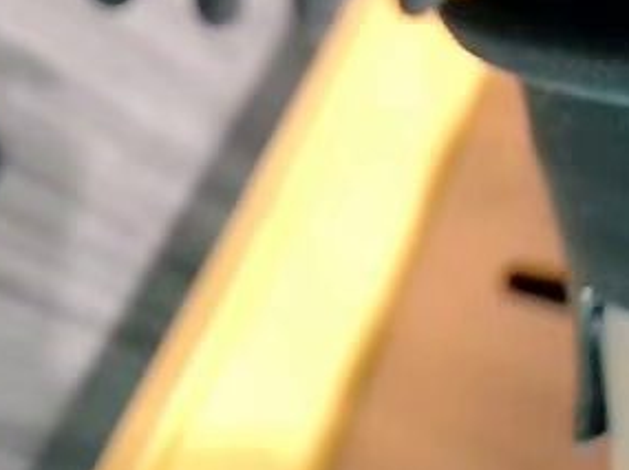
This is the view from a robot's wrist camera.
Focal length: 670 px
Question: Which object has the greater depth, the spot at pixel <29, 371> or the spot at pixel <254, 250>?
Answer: the spot at pixel <29, 371>

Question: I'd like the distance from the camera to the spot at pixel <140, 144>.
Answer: about 65.6cm

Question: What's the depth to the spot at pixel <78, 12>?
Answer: about 58.4cm

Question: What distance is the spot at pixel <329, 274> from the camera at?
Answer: about 57.7cm

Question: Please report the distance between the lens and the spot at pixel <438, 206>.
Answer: about 64.9cm

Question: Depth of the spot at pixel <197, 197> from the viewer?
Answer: about 71.5cm

